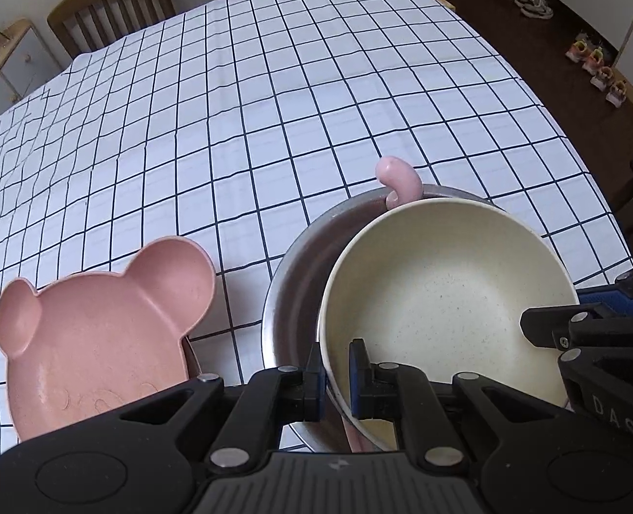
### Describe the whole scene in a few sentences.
A black gripper is at the edge of a cream bowl, which sits over a metal bowl on a table with a white and black grid cloth. A pink dish with ears is on the left. In the background are a wooden chair and some shoes on a dark floor.

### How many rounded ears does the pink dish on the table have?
Two

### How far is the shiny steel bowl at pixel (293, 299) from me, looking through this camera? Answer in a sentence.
Its depth is about 22.0cm.

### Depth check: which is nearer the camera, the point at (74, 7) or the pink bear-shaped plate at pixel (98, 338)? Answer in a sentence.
I'd say the pink bear-shaped plate at pixel (98, 338).

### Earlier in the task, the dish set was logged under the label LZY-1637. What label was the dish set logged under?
LZY-1637

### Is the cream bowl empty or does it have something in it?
The cream bowl is empty.

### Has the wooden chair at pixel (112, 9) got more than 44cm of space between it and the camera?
yes

